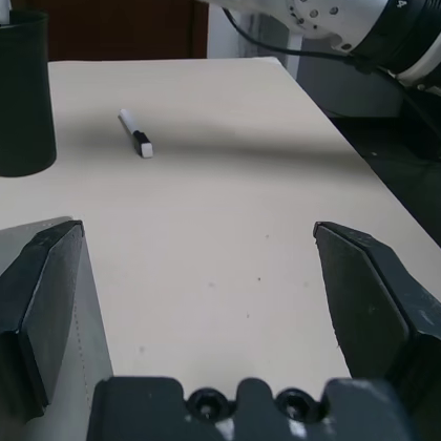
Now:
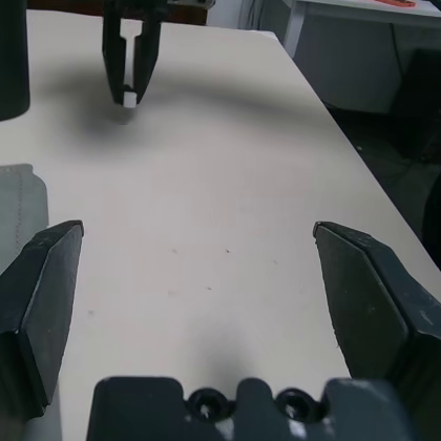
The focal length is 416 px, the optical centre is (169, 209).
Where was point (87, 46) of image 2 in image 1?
[101, 91]
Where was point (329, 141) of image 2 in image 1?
[340, 157]
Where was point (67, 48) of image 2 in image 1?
[82, 96]
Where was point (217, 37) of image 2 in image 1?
[220, 67]
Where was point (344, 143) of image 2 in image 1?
[356, 157]
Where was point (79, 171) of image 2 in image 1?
[109, 212]
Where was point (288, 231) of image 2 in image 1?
[311, 248]
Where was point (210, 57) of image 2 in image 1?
[217, 88]
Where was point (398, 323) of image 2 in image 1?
on the gripper
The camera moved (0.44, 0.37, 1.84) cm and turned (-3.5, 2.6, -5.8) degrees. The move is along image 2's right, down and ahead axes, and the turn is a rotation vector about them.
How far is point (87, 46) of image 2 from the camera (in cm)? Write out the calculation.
Match in image 1: (101, 91)
Lens distortion: small
Corrected for the turn = (101, 91) rotated by (3.5, -2.6, 5.8) degrees = (94, 55)
Disparity in y = 55 - 46 = 9 px, too small to triangulate
Depth by eye ≈ 49.2 cm
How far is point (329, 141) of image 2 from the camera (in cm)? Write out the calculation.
Match in image 1: (340, 157)
Lens distortion: small
Corrected for the turn = (340, 157) rotated by (3.5, -2.6, 5.8) degrees = (325, 149)
Disparity in y = 149 - 141 = 8 px, too small to triangulate
Depth by eye ≈ 34.4 cm
